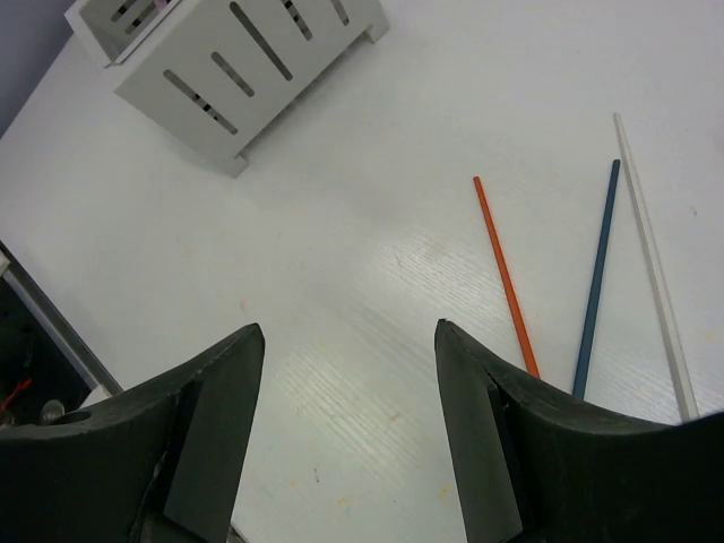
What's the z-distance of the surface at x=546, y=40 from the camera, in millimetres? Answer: 323 millimetres
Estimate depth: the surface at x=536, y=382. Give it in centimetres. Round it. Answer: 9 centimetres
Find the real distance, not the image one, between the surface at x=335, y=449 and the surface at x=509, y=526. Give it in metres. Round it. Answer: 0.24 metres
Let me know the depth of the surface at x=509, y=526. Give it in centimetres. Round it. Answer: 8 centimetres
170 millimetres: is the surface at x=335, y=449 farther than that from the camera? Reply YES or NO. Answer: YES
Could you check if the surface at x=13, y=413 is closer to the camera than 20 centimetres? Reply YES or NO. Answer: NO
